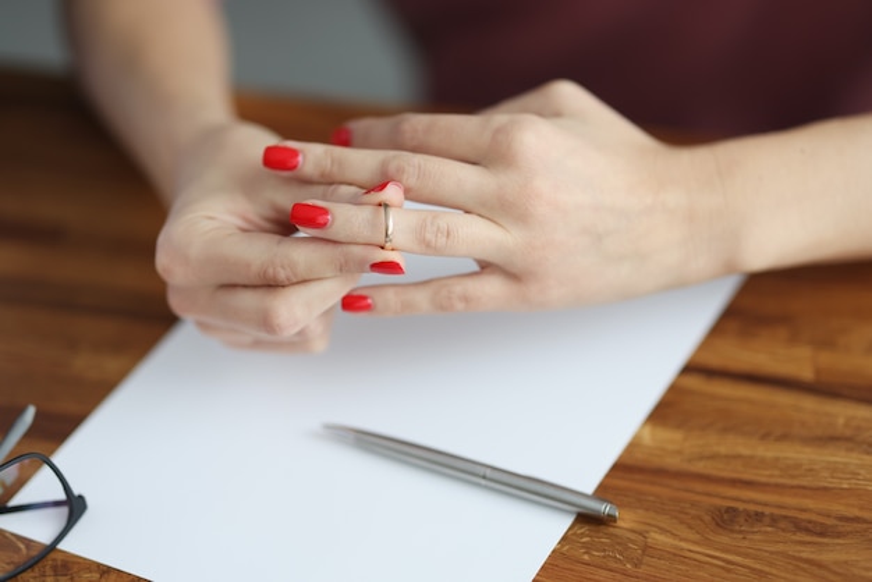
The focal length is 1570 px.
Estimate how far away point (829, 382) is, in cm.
67.4
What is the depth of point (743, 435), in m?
0.654
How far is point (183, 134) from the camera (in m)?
0.767
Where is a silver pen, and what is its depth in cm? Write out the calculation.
Pixel: (482, 474)
Edge pixels: (323, 426), (616, 515)
Apparent size = sqrt((616 - 323)^2 + (515 - 426)^2) = 306 px
True size: about 12.3 cm
Depth = focal length * true size / apparent size = 1570 * 12.3 / 306 = 63.1 cm
